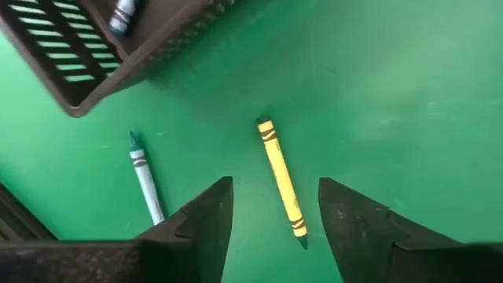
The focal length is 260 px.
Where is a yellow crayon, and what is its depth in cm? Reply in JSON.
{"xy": [282, 181], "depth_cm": 15.9}
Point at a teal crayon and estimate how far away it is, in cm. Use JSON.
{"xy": [145, 176], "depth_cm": 17.8}
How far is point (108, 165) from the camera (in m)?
0.187
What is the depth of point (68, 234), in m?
0.210
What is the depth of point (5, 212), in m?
0.205
